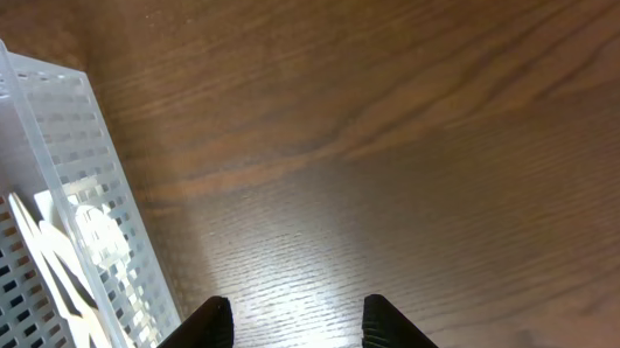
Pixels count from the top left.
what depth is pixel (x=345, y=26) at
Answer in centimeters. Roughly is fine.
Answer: 28
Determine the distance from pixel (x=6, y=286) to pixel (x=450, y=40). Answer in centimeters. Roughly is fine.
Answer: 39
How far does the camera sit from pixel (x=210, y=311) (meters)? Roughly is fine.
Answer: 0.08
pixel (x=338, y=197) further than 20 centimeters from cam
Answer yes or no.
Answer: Yes.
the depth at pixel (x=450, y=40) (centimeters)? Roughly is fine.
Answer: 28
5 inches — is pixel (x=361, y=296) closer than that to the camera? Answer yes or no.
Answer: No.
